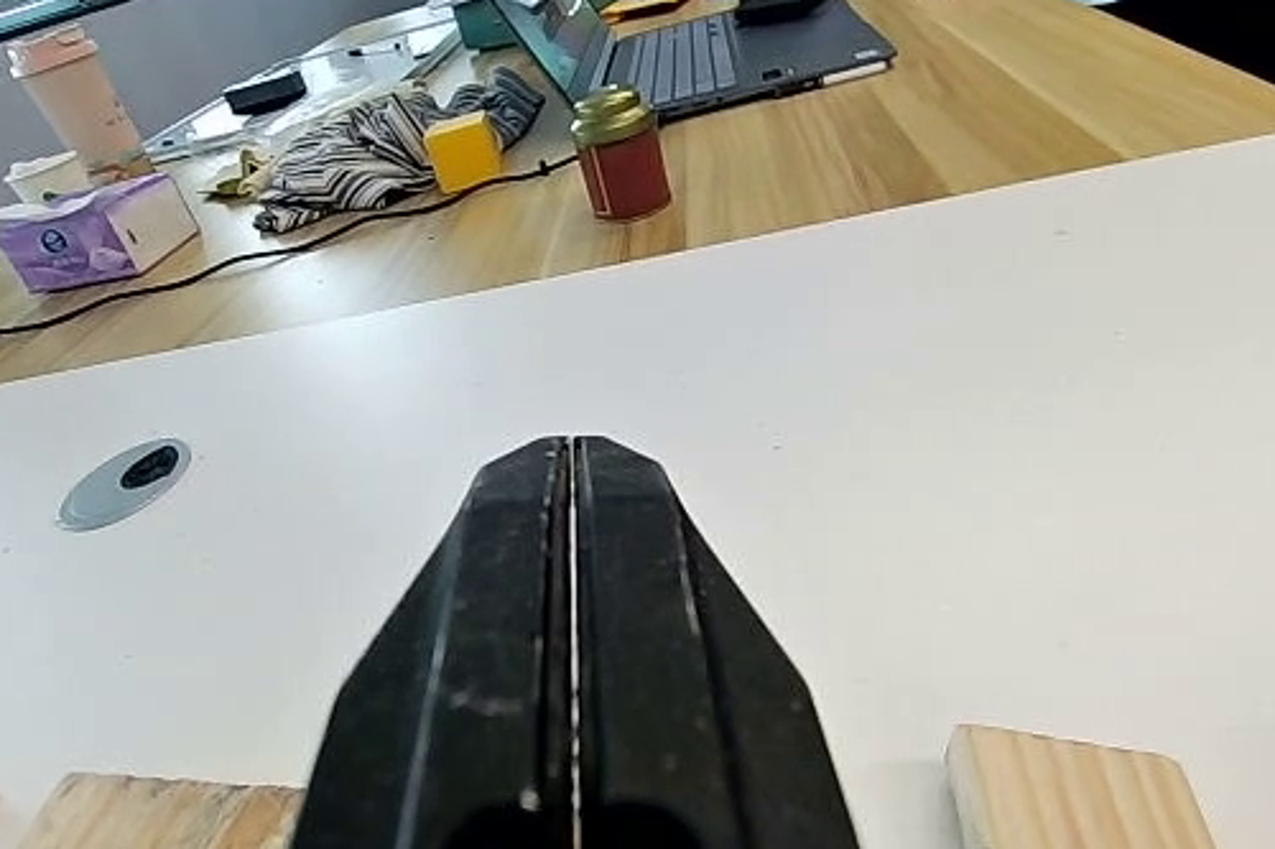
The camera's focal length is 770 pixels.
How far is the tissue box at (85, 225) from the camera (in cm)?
64.0
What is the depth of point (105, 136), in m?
0.88
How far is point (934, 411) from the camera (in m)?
0.26
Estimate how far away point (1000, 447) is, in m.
0.23
